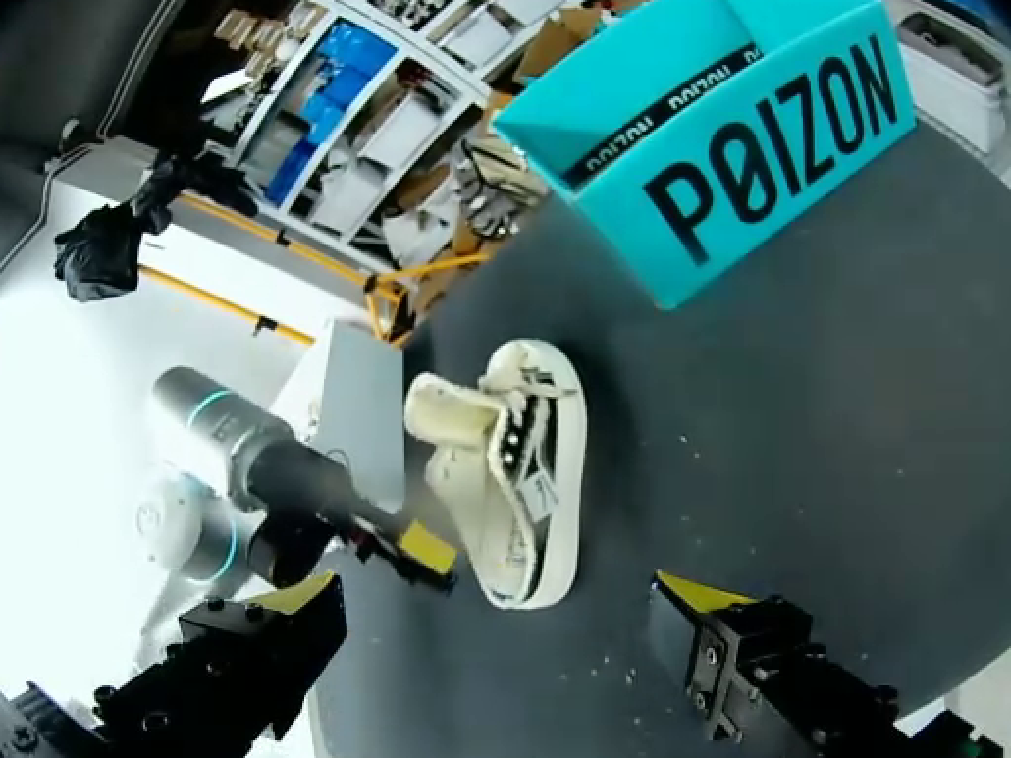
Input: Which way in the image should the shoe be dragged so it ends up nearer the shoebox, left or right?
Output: right
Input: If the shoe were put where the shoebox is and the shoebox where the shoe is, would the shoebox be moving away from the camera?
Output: yes
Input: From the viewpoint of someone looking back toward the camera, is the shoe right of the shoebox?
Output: yes
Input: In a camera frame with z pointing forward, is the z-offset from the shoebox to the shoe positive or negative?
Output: positive
